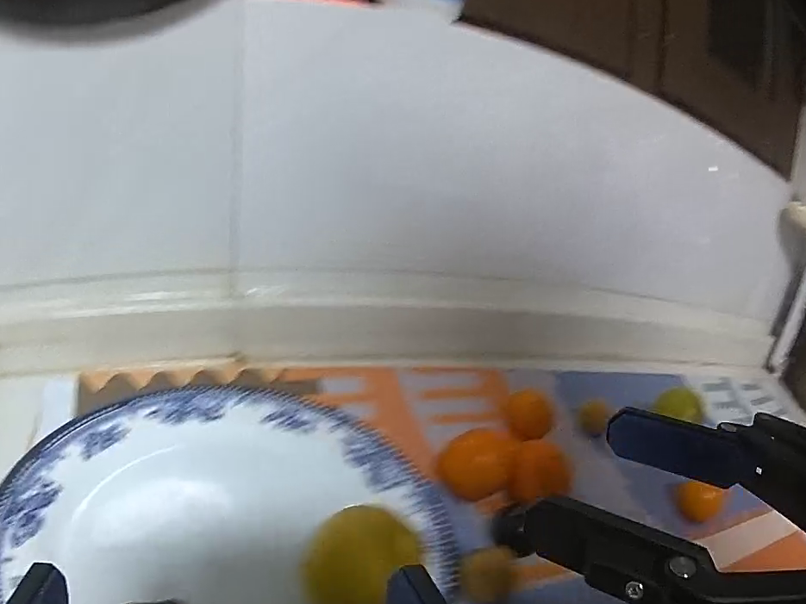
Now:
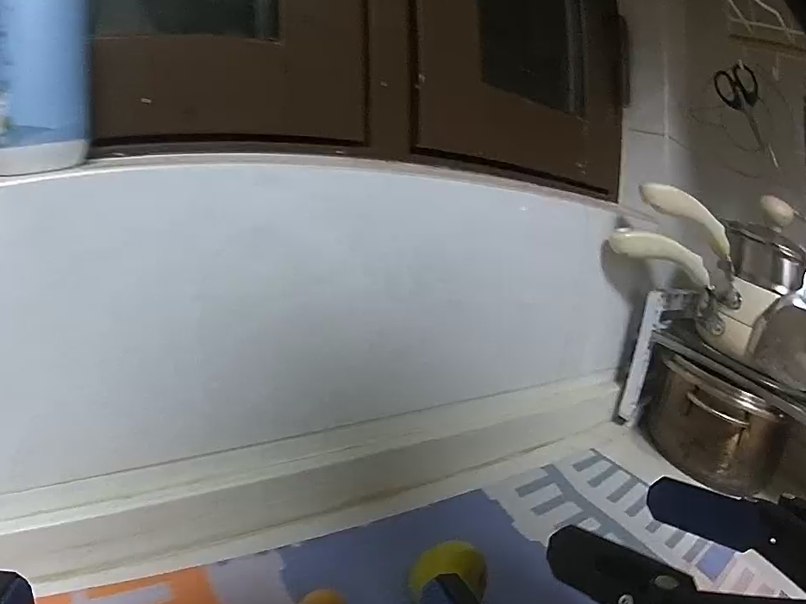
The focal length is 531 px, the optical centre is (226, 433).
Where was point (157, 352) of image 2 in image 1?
[495, 182]
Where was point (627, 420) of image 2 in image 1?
[776, 370]
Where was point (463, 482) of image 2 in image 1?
[665, 367]
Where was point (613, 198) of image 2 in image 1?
[786, 177]
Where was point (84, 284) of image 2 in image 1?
[459, 111]
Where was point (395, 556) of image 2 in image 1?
[630, 399]
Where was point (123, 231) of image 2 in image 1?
[492, 81]
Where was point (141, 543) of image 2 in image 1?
[445, 342]
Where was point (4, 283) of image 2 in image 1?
[401, 90]
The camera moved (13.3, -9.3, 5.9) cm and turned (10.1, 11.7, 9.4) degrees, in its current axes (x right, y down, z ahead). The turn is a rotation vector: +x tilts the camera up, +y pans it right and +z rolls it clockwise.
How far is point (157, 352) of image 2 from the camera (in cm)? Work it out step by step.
Match in image 1: (495, 182)
Lens distortion: too large to triangulate
Estimated depth ~ 30.4 cm
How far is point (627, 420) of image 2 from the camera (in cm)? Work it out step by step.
Match in image 1: (776, 370)
Lens distortion: too large to triangulate
Estimated depth ~ 49.1 cm
